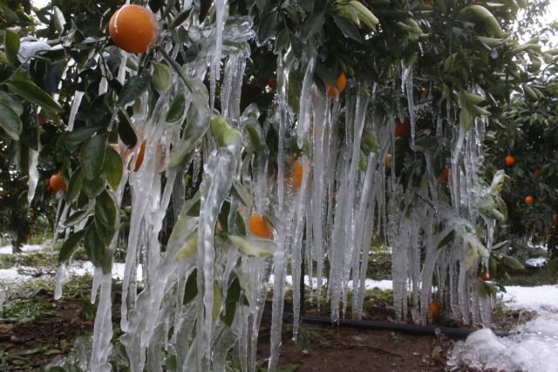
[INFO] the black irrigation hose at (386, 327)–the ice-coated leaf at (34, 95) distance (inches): 72.1
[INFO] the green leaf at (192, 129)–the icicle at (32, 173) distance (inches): 16.4
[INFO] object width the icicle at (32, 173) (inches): 0.6
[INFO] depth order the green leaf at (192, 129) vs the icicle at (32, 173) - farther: icicle
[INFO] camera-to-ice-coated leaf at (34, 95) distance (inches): 40.9
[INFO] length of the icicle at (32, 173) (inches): 4.3
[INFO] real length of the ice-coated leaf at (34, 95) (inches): 3.2
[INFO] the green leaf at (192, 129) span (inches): 4.1
